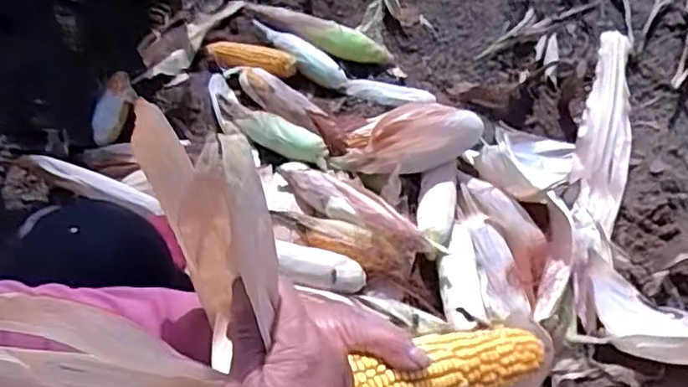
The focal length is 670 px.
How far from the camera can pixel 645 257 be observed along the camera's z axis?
107.8 centimetres

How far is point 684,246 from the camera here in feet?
3.448

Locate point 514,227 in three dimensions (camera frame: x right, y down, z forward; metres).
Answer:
(0.265, 0.053, 1.043)

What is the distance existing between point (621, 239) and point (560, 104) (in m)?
0.319

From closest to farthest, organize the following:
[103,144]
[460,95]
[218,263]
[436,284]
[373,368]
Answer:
[218,263] < [373,368] < [436,284] < [103,144] < [460,95]

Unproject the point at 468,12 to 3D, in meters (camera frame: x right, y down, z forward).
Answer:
(0.246, -0.358, 1.322)

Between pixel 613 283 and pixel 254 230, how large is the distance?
2.781ft

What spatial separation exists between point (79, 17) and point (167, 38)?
6.29 inches

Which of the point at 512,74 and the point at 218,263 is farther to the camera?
the point at 512,74

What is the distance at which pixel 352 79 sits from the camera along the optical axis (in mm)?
1208

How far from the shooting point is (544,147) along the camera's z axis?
1.191m

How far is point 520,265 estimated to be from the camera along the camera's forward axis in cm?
102.2

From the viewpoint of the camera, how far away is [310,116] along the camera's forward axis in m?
1.067

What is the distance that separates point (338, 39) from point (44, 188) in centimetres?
56.4

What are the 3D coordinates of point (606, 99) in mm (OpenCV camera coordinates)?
(475, -171, 1212)

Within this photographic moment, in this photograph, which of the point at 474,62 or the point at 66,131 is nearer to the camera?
the point at 66,131

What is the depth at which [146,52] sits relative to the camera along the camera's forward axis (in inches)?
46.73

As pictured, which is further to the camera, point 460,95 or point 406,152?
point 460,95

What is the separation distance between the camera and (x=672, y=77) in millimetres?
1290

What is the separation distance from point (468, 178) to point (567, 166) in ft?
0.753

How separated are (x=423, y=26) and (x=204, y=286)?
3.409ft

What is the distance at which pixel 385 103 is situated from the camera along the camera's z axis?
115.6cm

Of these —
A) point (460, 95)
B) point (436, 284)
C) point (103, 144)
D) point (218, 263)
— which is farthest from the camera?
point (460, 95)
